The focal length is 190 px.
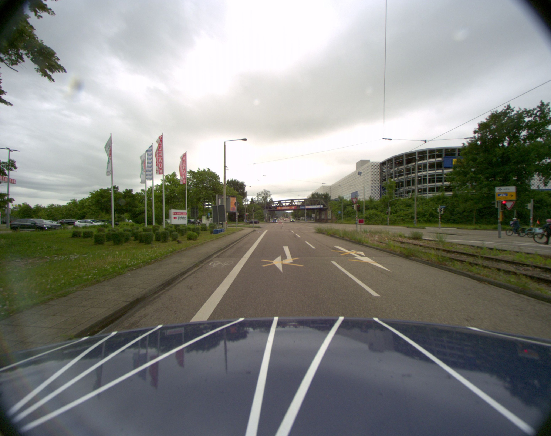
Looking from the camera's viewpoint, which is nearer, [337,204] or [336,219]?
[336,219]

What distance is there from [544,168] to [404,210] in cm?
2050

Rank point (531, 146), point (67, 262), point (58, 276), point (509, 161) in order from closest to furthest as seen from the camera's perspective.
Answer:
point (58, 276), point (67, 262), point (531, 146), point (509, 161)

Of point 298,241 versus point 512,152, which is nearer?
point 298,241

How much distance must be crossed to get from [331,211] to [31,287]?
61134 mm

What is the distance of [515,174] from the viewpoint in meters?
32.2

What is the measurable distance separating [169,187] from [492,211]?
240 feet

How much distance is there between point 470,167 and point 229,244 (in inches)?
1879

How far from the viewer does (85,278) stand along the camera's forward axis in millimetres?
4710

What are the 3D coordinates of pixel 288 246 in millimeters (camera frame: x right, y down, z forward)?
(687, 1522, 11084)

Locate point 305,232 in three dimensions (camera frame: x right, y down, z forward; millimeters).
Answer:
(3216, 1406, 21688)

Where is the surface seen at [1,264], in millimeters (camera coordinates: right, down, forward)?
(-10090, 1615, 7105)

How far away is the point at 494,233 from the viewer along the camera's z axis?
2147cm

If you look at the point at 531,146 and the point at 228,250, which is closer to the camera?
the point at 228,250

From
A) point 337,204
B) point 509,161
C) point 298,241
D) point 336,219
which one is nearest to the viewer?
point 298,241

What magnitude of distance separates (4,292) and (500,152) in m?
54.0

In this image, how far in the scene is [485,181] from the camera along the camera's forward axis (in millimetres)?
34678

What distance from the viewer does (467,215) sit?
132 feet

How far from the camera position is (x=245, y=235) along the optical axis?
55.9 ft

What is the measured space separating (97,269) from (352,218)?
5221cm

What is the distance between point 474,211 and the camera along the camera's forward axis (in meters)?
36.5

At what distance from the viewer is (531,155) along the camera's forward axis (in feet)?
96.6

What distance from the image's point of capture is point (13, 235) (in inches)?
568
